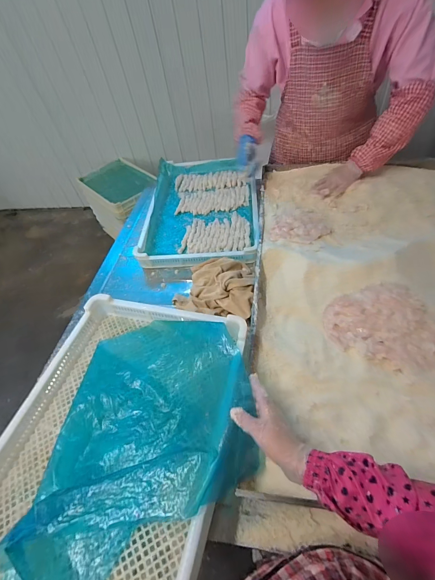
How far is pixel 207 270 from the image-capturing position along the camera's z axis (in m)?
0.821

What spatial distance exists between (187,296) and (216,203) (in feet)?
1.490

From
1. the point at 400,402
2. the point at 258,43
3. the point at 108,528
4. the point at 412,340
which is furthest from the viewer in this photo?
the point at 258,43

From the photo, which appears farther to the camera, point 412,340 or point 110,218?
point 110,218

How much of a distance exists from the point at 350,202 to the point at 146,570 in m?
1.022

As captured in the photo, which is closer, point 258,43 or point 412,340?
point 412,340

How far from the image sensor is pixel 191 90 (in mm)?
1932

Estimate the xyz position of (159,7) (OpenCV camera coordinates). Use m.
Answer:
(-0.337, -1.631, 1.636)

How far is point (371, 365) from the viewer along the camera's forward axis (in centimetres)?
59.0

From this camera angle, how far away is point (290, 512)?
0.490 meters

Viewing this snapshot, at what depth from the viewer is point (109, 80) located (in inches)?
77.54

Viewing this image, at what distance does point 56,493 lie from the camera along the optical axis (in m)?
0.451

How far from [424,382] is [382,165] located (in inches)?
29.71

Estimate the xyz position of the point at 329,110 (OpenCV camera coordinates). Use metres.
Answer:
(0.367, -0.590, 0.930)

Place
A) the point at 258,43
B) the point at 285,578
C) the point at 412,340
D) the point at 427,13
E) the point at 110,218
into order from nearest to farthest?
1. the point at 285,578
2. the point at 412,340
3. the point at 427,13
4. the point at 258,43
5. the point at 110,218

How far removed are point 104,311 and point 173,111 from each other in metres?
1.902

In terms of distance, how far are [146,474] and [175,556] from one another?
0.120 meters

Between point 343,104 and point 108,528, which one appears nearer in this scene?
point 108,528

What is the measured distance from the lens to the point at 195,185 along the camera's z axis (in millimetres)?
1189

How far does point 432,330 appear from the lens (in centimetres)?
60.2

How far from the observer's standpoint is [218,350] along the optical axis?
0.582m

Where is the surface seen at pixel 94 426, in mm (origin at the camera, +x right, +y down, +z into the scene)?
(-233, 259, 538)

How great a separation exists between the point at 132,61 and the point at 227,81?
0.635 m
